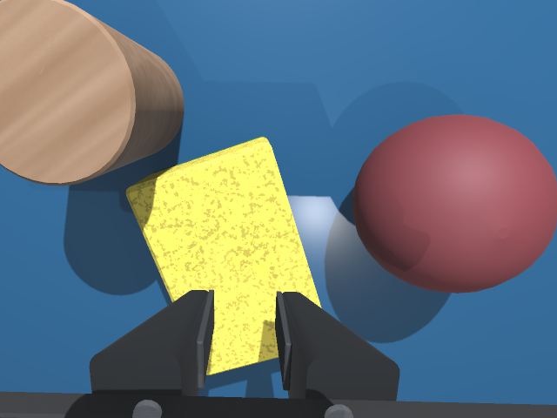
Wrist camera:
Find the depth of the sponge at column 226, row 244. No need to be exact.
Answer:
13 cm
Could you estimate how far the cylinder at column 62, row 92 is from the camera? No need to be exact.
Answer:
9 cm
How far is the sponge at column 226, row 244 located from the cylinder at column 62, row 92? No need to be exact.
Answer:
8 cm
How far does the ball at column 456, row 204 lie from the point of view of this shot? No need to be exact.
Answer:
11 cm
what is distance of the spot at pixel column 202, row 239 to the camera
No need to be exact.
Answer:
13 cm
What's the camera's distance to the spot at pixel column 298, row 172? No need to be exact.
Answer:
17 cm
